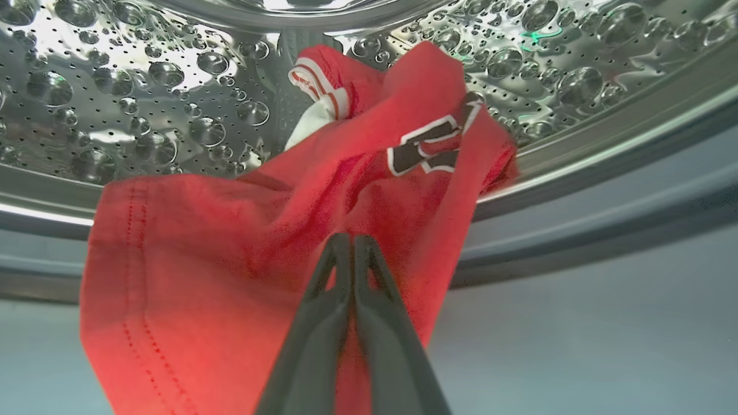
Measure the straight-line distance from the surface at (206,9) to the surface at (337,1). Round it. Reply in plain English.
They're about 12 cm apart.

Could you work out the distance between the surface at (498,21) and the surface at (258,8)? Round it. Reply in plain English.
Roughly 22 cm in a straight line.

does the surface at (337,1) exceed 20 cm in distance from the camera
yes

The surface at (498,21) and the surface at (672,4): which of them is farther from the lens? Reply in plain English.
The farther one is the surface at (498,21).

camera to the surface at (513,15) distance pls
Round it. Reply in plain English.
30 cm, roughly.

